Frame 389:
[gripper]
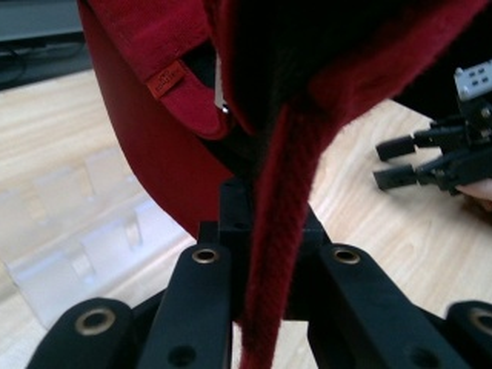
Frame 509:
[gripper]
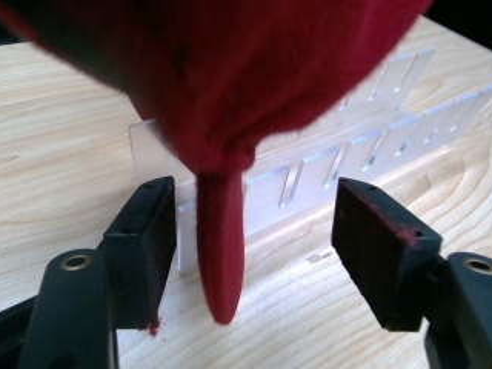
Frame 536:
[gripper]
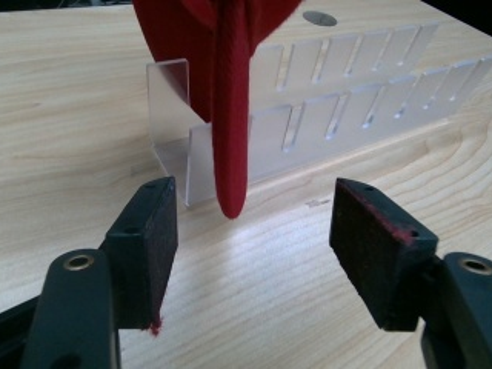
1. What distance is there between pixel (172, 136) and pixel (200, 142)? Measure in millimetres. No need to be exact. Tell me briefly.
About 81mm, straight-line.
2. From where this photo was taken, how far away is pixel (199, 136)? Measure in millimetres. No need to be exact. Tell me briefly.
Around 175mm.
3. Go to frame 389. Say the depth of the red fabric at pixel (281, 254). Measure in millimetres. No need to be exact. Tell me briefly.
Around 61mm.
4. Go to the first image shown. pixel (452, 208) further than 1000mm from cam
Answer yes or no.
No
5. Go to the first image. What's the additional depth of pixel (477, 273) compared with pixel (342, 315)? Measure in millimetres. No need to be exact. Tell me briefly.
Estimated 257mm.
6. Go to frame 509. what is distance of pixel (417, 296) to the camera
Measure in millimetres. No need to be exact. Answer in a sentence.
I'd say 76mm.
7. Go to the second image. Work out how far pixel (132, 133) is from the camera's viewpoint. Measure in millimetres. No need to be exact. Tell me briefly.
Maybe 186mm.
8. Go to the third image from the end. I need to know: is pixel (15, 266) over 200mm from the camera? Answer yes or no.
Yes
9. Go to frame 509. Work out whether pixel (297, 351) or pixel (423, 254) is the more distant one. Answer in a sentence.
It's pixel (297, 351).
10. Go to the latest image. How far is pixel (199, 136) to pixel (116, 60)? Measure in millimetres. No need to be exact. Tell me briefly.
199mm
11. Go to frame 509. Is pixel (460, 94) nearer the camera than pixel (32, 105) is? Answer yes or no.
No
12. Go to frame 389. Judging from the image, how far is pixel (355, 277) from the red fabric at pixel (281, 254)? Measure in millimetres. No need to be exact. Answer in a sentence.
It comes to 17mm.
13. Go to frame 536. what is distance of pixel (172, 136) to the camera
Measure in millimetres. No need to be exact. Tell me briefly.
Close to 252mm.
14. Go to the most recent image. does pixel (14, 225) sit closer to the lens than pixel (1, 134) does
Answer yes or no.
Yes
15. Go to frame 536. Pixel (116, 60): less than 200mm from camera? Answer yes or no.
No
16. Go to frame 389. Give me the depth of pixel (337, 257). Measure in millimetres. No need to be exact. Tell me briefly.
Roughly 75mm from the viewpoint.
